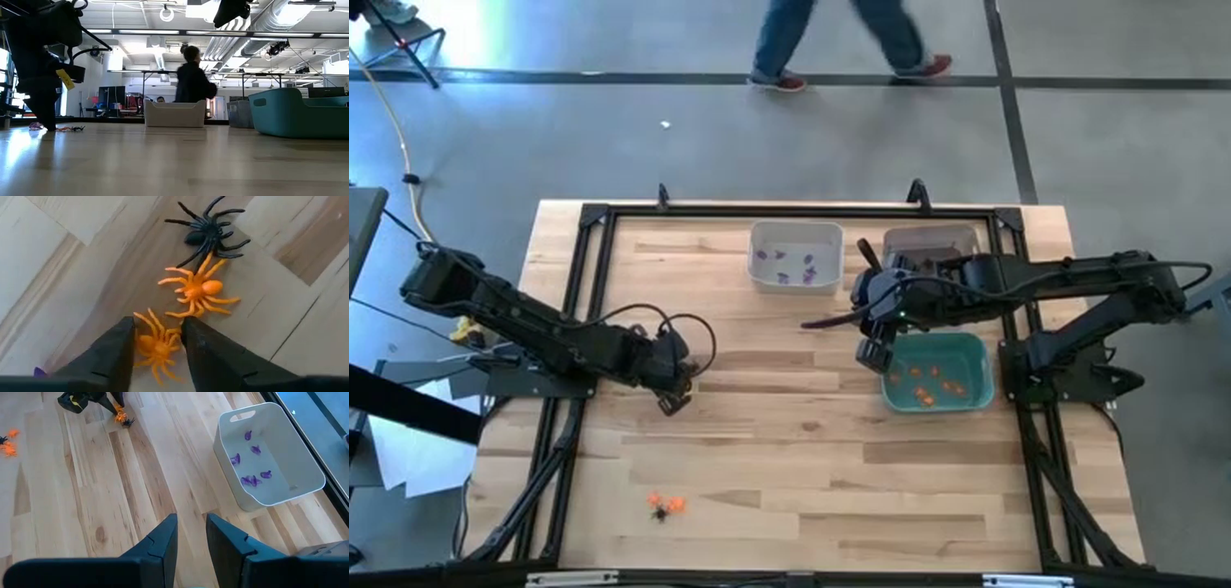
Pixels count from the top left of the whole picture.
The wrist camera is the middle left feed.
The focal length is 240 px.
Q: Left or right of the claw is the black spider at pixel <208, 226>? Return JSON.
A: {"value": "right"}
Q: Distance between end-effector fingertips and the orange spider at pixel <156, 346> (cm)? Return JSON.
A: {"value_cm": 1.1}
